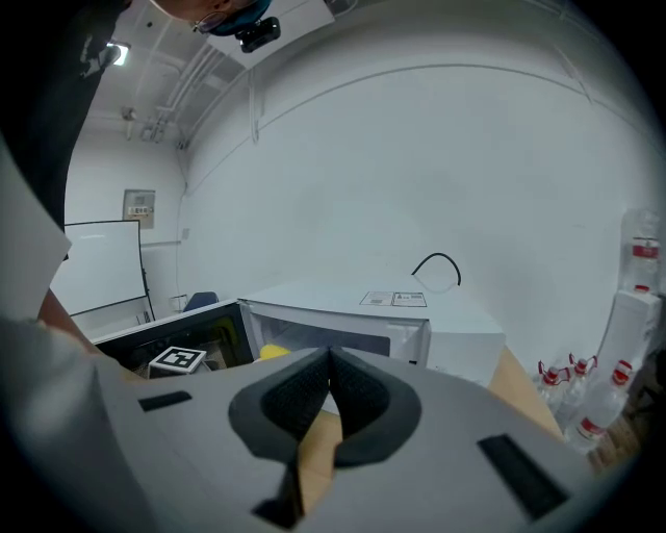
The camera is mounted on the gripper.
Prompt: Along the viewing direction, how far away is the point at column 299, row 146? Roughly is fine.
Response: 789 millimeters.

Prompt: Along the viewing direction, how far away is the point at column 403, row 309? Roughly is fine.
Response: 182 millimeters.

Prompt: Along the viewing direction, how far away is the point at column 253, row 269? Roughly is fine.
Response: 1071 millimeters.

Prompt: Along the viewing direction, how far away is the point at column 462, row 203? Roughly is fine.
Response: 507 millimeters.

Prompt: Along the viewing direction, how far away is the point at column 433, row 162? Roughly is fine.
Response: 529 millimeters.

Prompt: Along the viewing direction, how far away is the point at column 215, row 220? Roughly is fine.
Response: 1259 millimeters.

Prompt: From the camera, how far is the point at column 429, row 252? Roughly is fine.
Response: 594 millimeters.

